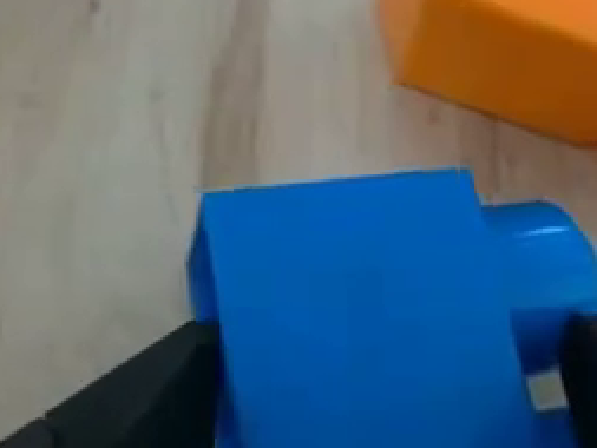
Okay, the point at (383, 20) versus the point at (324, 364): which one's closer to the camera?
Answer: Going with the point at (324, 364).
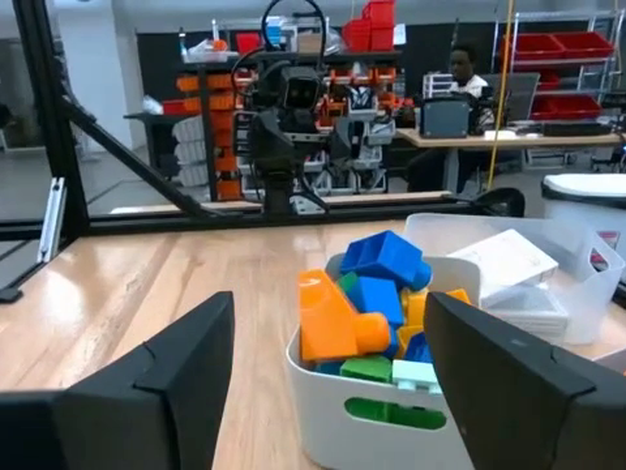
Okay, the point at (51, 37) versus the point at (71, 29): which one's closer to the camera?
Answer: Going with the point at (51, 37).
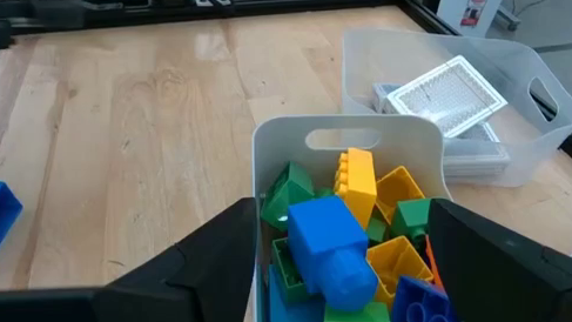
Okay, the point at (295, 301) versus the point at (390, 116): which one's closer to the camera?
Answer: Going with the point at (295, 301).
